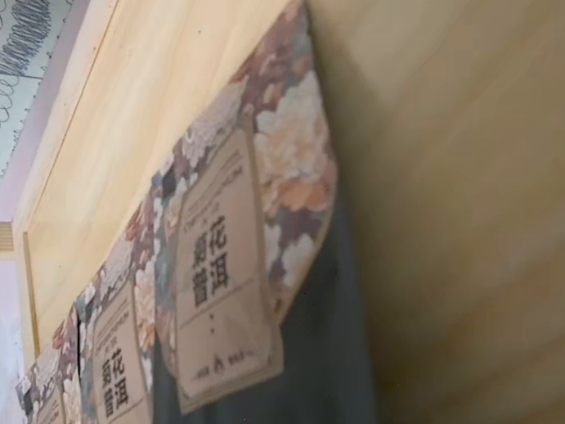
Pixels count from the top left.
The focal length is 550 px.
What's the distance from my viewpoint to the spot at pixel (64, 205)? Reply in plain English.

The camera is separated from the spot at pixel (64, 205) by 23.4 cm.

Depth reading at the spot at pixel (290, 236)? Reply in plain English.

The depth at the spot at pixel (290, 236) is 9.6 cm.

Can you estimate how far the spot at pixel (370, 100) is from the spot at pixel (193, 377)? Reply in plain English.

The real-world distance between the spot at pixel (193, 377) and the spot at pixel (370, 100) is approximately 6.0 cm.

Is it the spot at pixel (504, 256) or the spot at pixel (325, 49) that's closer to the camera? Reply in plain English.

Out of the spot at pixel (504, 256) and the spot at pixel (325, 49), closest to the camera is the spot at pixel (504, 256).

What's the z-distance of the spot at pixel (268, 251) from the camera? Reply in plain English.

The depth at the spot at pixel (268, 251) is 9.9 cm.

Quick one: depth of the spot at pixel (370, 100)? Reply in plain English.

The depth of the spot at pixel (370, 100) is 10.1 cm.

Please determine how far apart the spot at pixel (504, 256) and the spot at pixel (268, 251) are. Reply in plain English.

Straight-line distance, the spot at pixel (504, 256) to the spot at pixel (268, 251): 3.3 cm.

